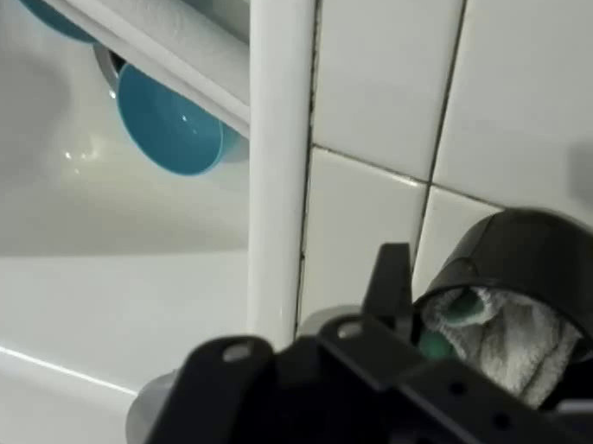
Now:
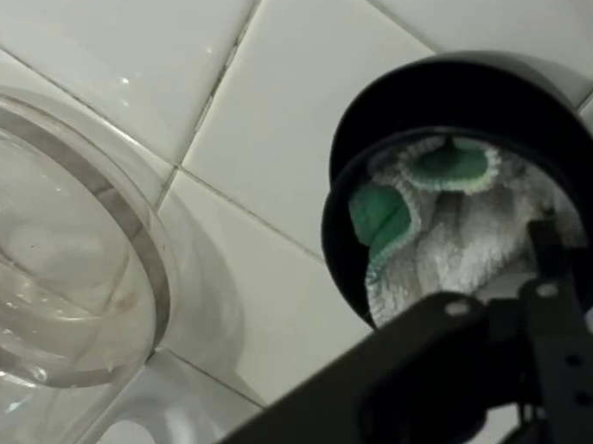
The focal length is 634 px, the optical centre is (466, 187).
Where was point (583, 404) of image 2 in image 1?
on the gripper
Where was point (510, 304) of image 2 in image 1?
on the gripper
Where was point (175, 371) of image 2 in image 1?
out of view
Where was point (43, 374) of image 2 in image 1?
out of view
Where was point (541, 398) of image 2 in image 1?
on the gripper
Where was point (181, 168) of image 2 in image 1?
out of view
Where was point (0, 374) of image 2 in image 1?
out of view
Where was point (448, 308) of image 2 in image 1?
on the gripper
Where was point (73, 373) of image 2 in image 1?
out of view
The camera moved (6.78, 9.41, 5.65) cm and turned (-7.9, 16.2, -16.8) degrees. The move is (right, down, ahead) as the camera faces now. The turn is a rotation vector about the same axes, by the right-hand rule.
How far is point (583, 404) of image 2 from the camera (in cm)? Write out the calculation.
In image 1: it moves with the camera, so can't triangulate
Depth by eye ≈ 8.8 cm
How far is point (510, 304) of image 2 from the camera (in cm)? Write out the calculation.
In image 1: it moves with the camera, so can't triangulate
Depth by eye ≈ 13.0 cm
